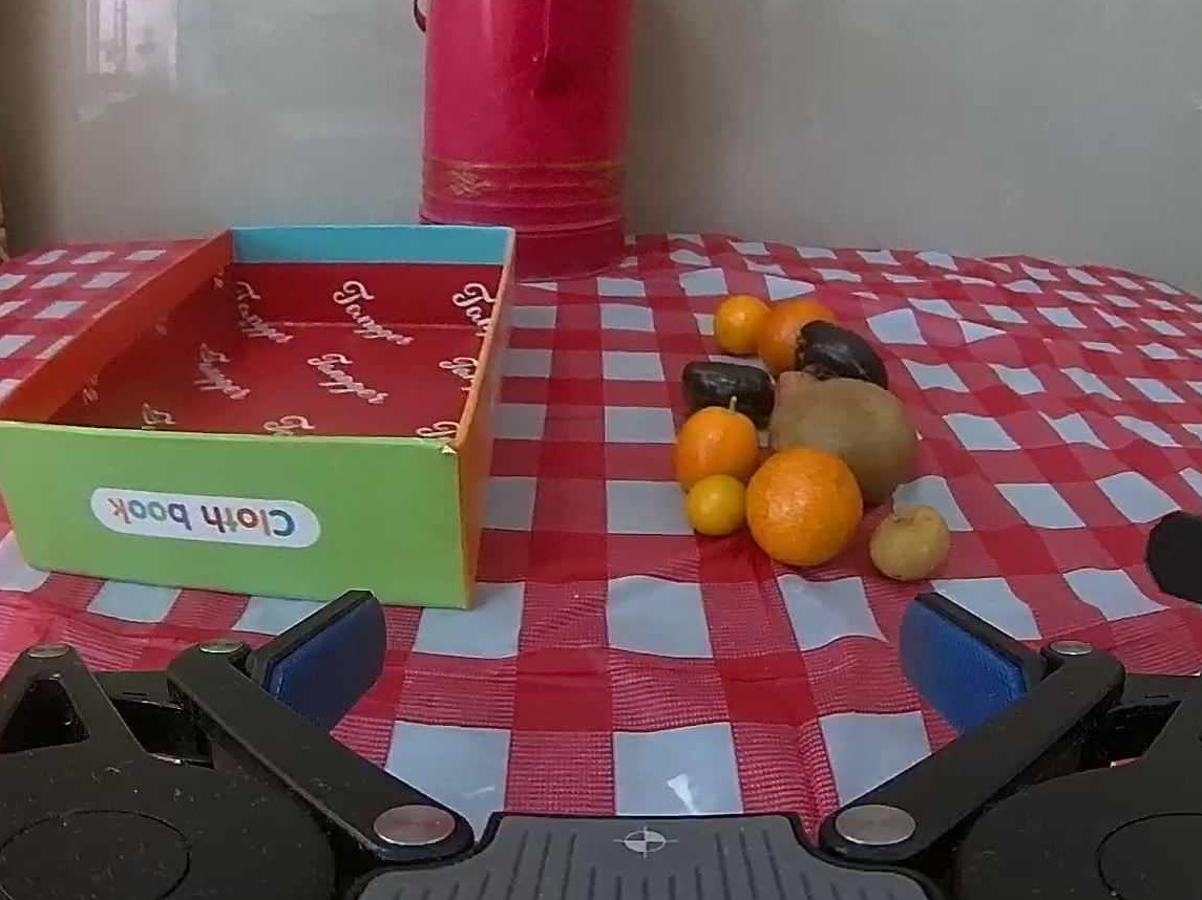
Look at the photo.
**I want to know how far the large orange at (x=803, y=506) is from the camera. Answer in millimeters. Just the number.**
243

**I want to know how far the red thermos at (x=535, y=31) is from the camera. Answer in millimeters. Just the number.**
437

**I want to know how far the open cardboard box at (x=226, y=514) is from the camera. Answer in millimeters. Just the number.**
201

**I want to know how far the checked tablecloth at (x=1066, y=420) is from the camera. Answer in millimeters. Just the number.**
369

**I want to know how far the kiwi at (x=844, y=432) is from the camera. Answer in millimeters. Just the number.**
274

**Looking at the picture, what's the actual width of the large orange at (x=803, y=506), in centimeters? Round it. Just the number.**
4

